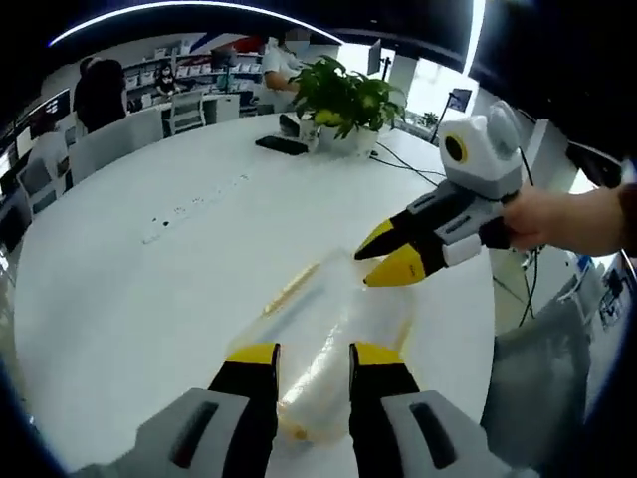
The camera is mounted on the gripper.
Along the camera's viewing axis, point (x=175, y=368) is 15.8 centimetres out.
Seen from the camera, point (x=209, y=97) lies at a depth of 225.2 centimetres.
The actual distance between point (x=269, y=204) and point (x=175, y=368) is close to 31.2 centimetres.
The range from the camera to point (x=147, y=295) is 20.7 centimetres.
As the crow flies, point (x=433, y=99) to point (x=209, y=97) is 431.6 centimetres.
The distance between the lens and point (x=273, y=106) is 113.4 centimetres.
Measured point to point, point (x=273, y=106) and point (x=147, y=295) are 135.2 centimetres apart.
